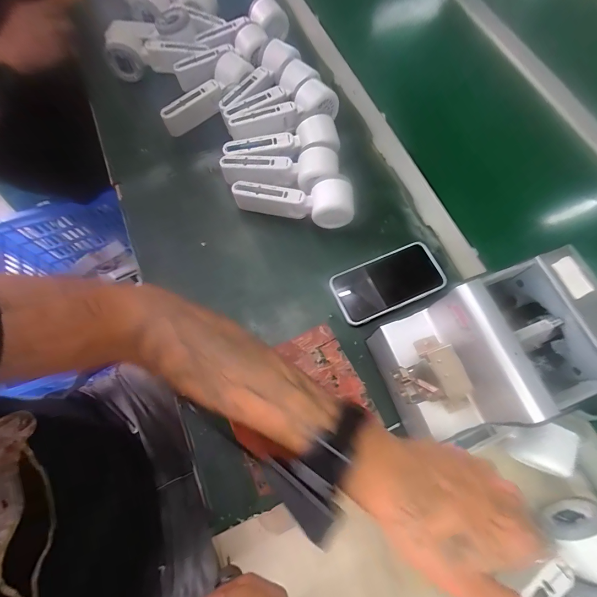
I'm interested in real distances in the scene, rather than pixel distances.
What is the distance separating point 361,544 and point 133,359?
0.302 m

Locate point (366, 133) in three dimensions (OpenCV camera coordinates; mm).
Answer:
(109, -266, 513)

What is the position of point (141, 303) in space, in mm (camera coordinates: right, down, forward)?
(-130, 4, 266)

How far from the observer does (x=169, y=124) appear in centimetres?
50.6

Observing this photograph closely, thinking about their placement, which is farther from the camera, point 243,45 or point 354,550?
point 243,45

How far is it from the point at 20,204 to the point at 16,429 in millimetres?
771

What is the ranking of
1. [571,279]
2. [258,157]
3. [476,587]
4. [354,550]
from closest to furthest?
[476,587], [571,279], [354,550], [258,157]

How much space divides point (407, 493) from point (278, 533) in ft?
0.642

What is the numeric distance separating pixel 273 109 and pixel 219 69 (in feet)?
0.393

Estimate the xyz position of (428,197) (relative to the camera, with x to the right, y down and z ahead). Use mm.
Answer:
(197, -152, 484)

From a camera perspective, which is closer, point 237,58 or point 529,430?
point 529,430

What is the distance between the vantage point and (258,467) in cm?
32.8

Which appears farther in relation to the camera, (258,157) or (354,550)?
(258,157)

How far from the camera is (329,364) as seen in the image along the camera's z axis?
36.3 cm

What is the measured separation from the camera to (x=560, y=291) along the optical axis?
0.285m

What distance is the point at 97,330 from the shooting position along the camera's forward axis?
240 mm

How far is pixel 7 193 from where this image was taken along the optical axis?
762 millimetres

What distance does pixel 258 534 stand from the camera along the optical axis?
0.337 m

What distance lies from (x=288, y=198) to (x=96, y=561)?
517 mm

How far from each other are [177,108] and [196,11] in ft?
0.598

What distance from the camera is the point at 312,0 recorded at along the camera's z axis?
33.78 inches

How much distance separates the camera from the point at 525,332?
283 millimetres

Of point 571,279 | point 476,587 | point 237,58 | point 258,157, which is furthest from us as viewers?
point 237,58
